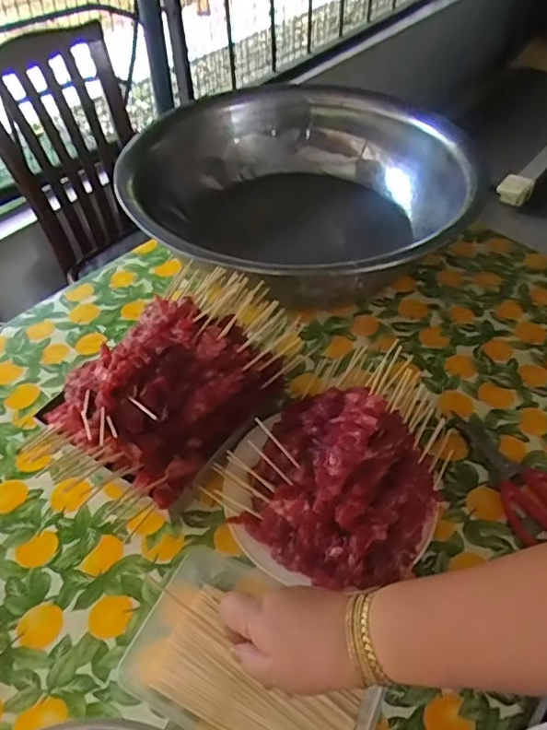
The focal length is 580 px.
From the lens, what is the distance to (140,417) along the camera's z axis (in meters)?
0.663

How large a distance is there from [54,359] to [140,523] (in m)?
0.318

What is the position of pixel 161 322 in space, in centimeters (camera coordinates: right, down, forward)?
(-13.9, -5.3, 71.6)

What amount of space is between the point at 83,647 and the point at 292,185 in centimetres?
96.1

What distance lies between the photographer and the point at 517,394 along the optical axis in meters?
0.828

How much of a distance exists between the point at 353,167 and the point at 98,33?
790 mm

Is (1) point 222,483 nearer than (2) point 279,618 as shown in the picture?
No

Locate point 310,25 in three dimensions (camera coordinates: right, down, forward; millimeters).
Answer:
(145, -1315, 2229)

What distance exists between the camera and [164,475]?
64.8cm

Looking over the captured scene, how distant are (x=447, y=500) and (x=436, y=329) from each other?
308 millimetres

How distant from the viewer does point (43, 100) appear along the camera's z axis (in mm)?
1353

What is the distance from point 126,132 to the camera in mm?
1494

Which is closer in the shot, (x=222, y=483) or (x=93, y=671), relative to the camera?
(x=93, y=671)

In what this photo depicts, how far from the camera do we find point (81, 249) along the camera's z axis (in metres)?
1.534

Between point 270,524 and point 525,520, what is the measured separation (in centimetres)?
30.9

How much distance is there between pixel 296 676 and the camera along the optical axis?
1.379 ft

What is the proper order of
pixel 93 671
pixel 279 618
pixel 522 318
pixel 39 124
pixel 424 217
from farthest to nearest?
pixel 39 124 → pixel 424 217 → pixel 522 318 → pixel 93 671 → pixel 279 618

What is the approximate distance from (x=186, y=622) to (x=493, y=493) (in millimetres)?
394

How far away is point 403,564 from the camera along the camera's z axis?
0.625 metres

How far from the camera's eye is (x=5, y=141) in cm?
130.1

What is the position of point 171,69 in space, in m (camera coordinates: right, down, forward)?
(-0.299, -0.867, 1.690)

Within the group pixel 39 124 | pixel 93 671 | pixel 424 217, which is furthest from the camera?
pixel 39 124

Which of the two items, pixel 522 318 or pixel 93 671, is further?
pixel 522 318
